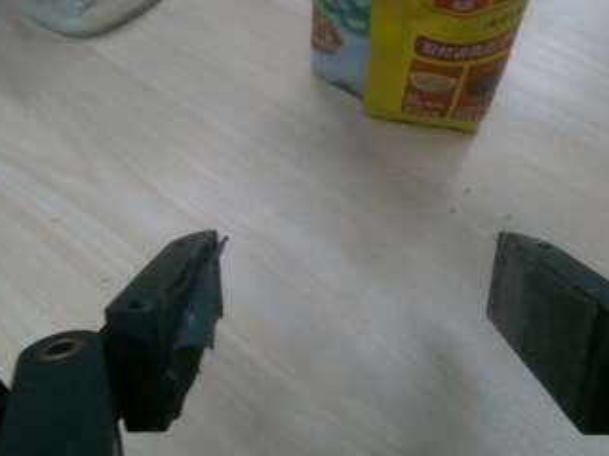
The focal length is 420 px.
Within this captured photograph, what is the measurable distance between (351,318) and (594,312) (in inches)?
2.89

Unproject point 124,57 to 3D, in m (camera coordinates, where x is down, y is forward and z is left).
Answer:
(-0.080, 0.195, 0.084)

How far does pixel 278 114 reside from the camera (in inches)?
6.79

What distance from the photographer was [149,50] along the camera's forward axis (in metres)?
0.197

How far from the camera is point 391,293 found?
13.3 centimetres

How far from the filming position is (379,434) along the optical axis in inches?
4.45

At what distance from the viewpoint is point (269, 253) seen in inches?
5.58

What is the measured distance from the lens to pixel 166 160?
0.536 ft

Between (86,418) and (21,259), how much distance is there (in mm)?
122

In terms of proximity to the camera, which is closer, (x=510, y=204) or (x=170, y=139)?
(x=510, y=204)

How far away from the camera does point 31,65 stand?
19.5 cm

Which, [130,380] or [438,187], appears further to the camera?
[438,187]

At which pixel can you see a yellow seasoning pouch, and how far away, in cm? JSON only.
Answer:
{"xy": [429, 57], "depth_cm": 12.8}

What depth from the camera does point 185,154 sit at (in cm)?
16.4

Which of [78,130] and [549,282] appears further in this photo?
[78,130]

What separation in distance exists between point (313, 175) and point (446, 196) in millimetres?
50

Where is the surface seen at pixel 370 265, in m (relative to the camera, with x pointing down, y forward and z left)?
(0.012, 0.138, -0.022)

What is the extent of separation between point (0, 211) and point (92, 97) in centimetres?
6.1
